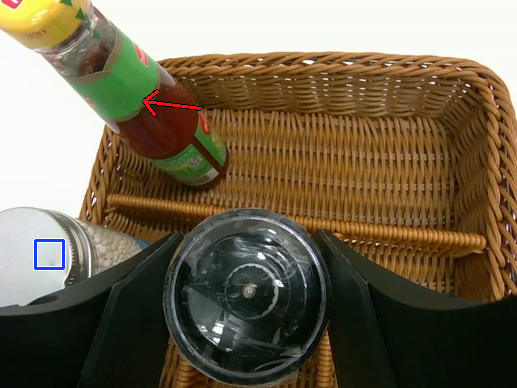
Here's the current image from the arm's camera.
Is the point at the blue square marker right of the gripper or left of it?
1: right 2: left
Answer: 2
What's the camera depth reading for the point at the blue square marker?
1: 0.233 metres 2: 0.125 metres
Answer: 2
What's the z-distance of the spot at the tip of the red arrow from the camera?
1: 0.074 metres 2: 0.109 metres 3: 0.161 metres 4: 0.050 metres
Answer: 3
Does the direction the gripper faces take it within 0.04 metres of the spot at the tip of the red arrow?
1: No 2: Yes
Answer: 1
